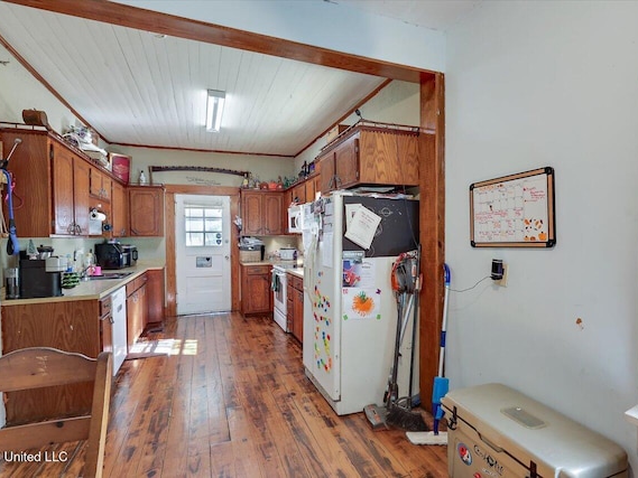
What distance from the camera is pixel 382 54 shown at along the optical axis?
2190mm

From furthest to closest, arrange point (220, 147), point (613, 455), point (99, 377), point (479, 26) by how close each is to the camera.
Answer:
point (220, 147) > point (479, 26) > point (613, 455) > point (99, 377)

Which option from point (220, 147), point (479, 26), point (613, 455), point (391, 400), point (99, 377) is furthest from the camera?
point (220, 147)

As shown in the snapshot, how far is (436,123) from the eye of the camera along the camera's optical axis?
233cm

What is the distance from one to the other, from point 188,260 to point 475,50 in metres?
5.10

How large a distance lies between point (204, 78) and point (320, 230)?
72.1 inches

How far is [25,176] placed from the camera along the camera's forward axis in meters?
2.47

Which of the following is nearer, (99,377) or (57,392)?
(99,377)

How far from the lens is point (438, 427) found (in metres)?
2.22

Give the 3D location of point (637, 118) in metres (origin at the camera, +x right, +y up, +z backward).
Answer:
(1.27, 0.48, -1.27)

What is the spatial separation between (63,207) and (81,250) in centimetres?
148

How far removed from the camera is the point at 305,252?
308 cm

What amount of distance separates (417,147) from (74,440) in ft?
8.32

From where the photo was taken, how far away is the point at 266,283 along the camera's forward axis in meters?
5.41

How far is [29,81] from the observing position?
2936 mm

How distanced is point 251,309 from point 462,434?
413 cm

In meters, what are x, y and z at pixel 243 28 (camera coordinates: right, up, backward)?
(-0.42, 1.19, -1.89)

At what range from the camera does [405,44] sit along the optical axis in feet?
7.39

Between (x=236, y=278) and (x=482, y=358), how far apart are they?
4608mm

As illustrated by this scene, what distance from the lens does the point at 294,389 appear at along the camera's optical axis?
2901mm

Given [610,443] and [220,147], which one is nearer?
[610,443]

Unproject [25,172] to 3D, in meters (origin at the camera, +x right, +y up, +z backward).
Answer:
(-2.12, 0.48, -2.47)

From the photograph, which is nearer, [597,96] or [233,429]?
[597,96]
